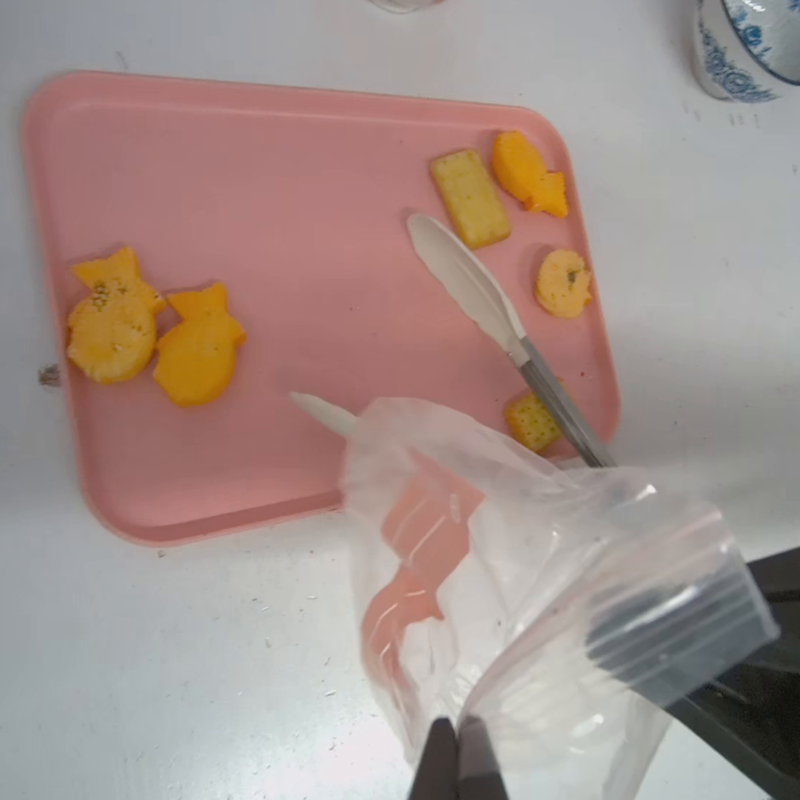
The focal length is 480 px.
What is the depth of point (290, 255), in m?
0.28
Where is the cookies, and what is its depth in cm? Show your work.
Pixel: (196, 351)
Endpoints: (187, 406), (214, 283)
Apparent size = √((214 − 187)² + (406 − 283)²) = 126 px
Physical size ≈ 6.4 cm
Depth = focal length × physical size / apparent size = 480 × 6.4 / 126 = 24.4 cm
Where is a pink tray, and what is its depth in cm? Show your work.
Pixel: (283, 179)
Endpoints: (55, 320), (584, 227)
Apparent size = √((584 − 55)² + (320 − 227)²) = 537 px
Physical size ≈ 32.8 cm
Depth = focal length × physical size / apparent size = 480 × 32.8 / 537 = 29.3 cm
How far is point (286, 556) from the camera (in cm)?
26.5
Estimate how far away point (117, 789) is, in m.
0.23
